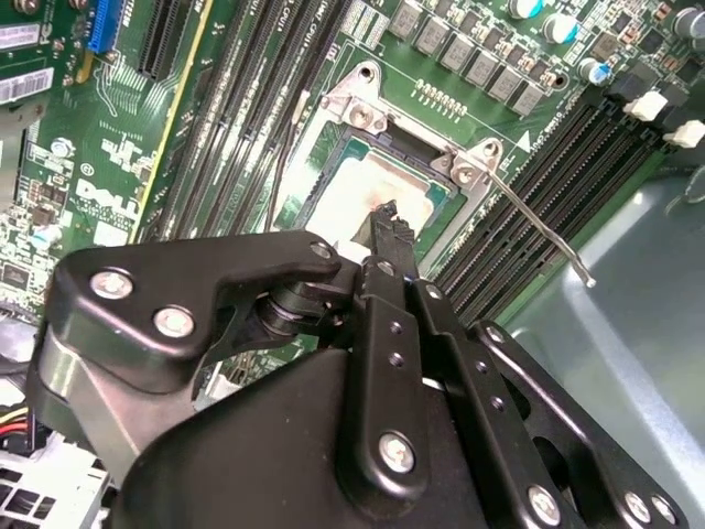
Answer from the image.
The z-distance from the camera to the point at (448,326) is 11.6 cm.
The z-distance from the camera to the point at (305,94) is 16.0 cm.
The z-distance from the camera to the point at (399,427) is 6.9 cm.
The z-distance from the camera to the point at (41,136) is 17.1 cm.
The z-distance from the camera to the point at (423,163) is 17.2 cm.
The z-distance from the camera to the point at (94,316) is 6.4 cm.
